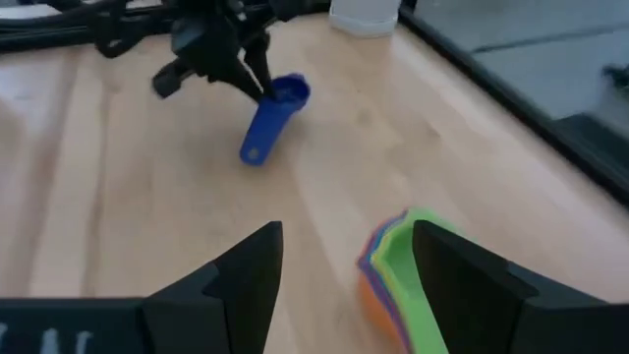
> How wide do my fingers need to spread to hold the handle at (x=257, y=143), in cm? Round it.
3 cm
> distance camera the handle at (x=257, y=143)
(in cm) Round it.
33 cm
